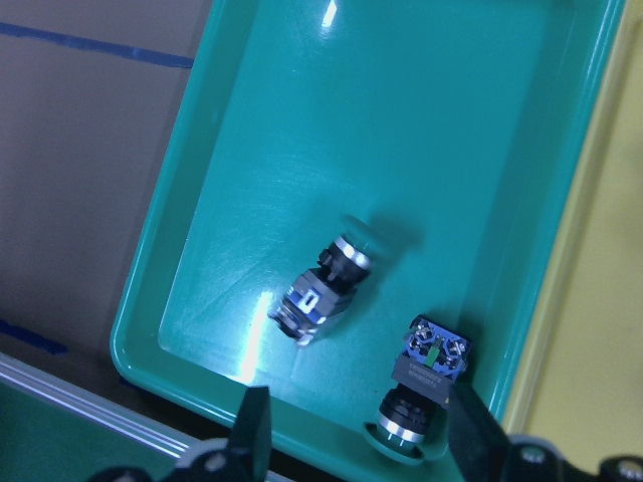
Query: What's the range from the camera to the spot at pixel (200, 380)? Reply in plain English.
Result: From where the picture was taken, the spot at pixel (200, 380) is about 31.4 cm away.
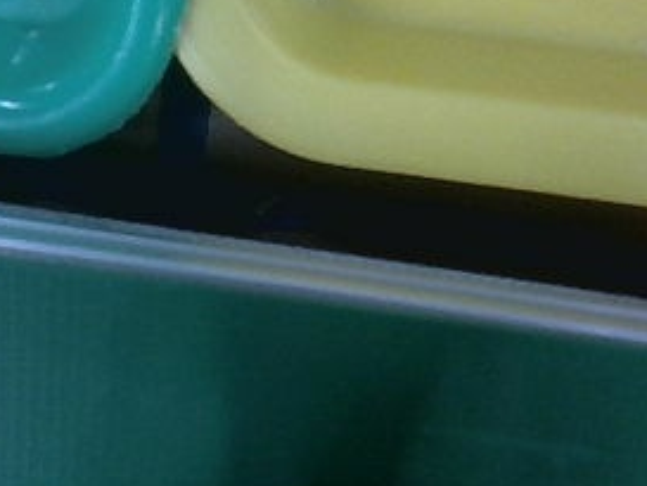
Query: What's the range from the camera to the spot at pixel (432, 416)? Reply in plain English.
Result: From where the picture was taken, the spot at pixel (432, 416) is about 15.8 cm away.
